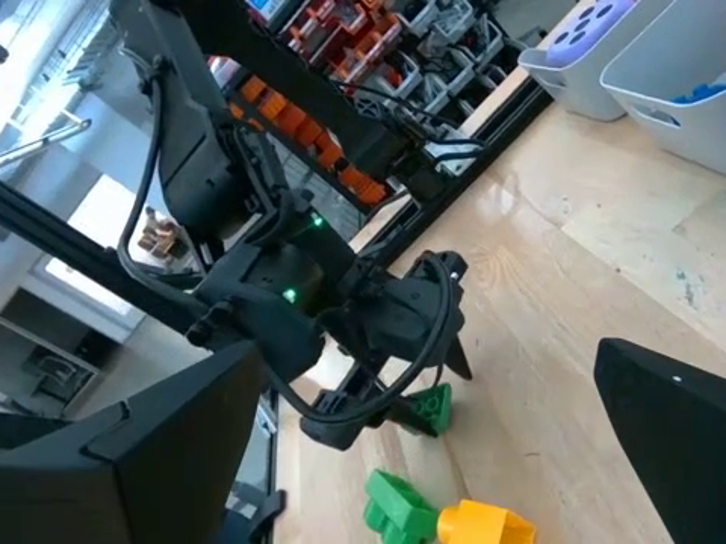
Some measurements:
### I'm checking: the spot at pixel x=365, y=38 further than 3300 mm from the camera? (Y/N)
N

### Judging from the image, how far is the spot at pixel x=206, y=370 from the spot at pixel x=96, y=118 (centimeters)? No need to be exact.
Close to 542 cm.

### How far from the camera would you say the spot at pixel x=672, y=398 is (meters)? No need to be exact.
Roughly 0.08 m.

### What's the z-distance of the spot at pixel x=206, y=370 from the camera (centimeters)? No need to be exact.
It's 9 cm away.

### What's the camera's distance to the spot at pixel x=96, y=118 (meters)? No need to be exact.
The depth is 4.67 m.

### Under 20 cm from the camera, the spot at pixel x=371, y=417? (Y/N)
N

